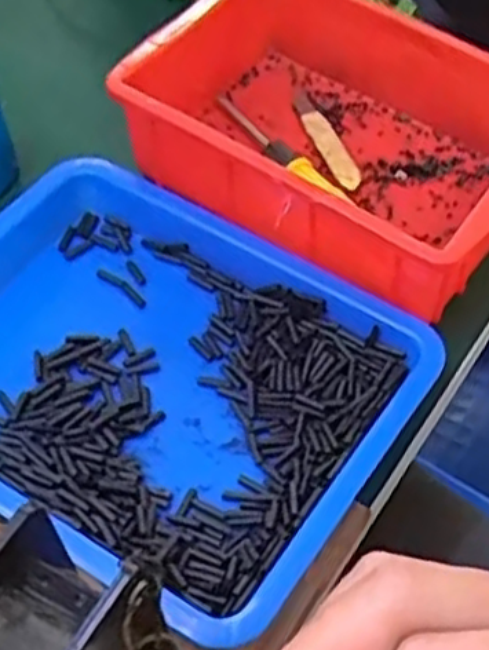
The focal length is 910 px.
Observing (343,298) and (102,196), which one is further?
(102,196)

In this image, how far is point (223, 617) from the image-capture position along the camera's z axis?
0.329 meters

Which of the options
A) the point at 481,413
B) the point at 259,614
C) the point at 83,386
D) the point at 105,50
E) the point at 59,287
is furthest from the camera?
the point at 481,413

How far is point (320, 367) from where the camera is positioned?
41.3 centimetres

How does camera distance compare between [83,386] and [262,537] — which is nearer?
[262,537]

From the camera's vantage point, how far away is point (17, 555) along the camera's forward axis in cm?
25.3

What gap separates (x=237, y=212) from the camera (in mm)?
459

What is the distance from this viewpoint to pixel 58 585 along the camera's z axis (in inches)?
9.90

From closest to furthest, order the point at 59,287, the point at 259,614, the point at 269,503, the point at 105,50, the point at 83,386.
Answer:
the point at 259,614 → the point at 269,503 → the point at 83,386 → the point at 59,287 → the point at 105,50

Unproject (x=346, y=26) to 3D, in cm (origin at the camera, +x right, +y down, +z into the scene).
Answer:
(5.6, -16.0, 50.7)

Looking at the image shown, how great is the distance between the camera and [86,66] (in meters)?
0.590

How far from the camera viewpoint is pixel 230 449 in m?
0.394

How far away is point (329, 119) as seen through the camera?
0.517 meters

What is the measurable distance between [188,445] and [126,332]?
0.067 meters

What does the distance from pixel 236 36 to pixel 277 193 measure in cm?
13.5

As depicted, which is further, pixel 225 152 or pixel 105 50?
pixel 105 50

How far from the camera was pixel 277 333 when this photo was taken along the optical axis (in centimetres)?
42.3

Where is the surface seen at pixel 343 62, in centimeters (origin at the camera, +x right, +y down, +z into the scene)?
(5.6, -14.7, 52.7)

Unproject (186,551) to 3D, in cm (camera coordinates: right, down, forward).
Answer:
(-2.3, 9.0, 35.8)

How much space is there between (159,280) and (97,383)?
6.9cm

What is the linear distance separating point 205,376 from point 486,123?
0.207 metres

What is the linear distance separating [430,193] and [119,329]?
180 millimetres

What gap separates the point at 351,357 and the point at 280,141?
142mm
